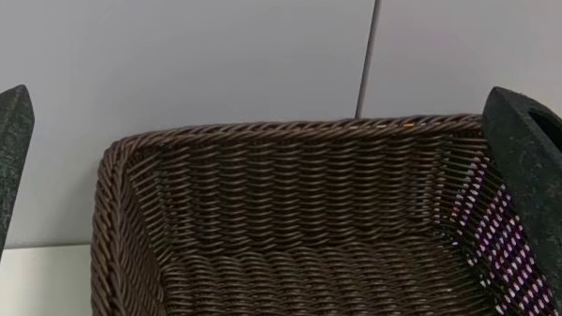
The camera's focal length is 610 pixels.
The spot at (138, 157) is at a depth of 16 inches.
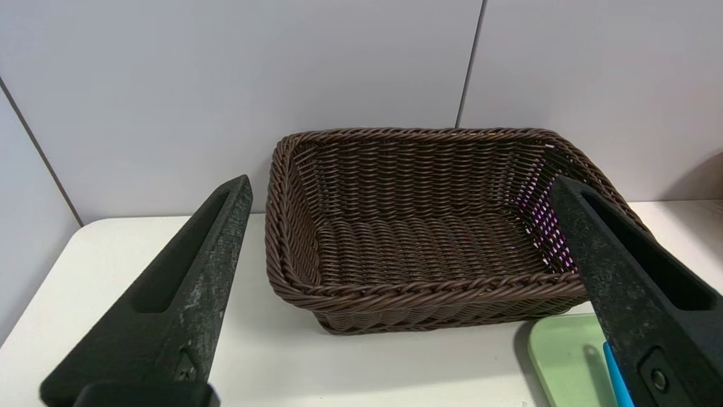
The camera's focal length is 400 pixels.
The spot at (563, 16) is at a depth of 14 inches.
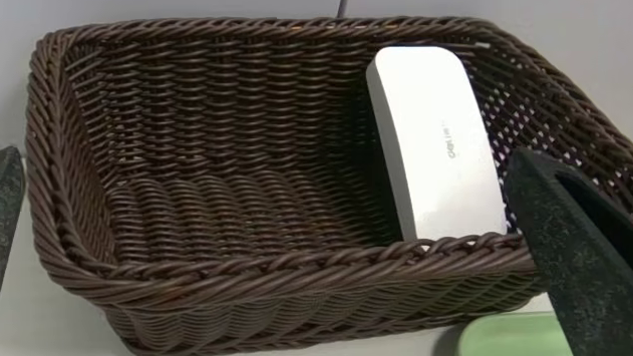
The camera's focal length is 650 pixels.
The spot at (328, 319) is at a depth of 13 inches.
